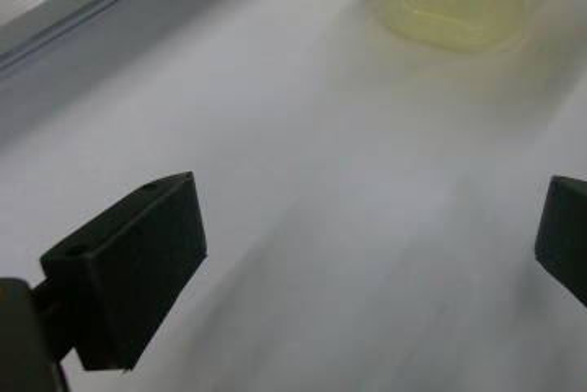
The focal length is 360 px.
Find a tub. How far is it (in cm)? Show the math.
Pixel: (457, 22)
Edge pixels: (387, 26), (525, 26)
Size in the image = 525 − 387 = 138 px
Physical size ≈ 6.5 cm
Distance = focal length × physical size ÷ size in the image = 360 × 6.5 ÷ 138 = 17.0 cm
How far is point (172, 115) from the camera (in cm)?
14.4
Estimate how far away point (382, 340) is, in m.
0.107
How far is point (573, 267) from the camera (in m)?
0.082
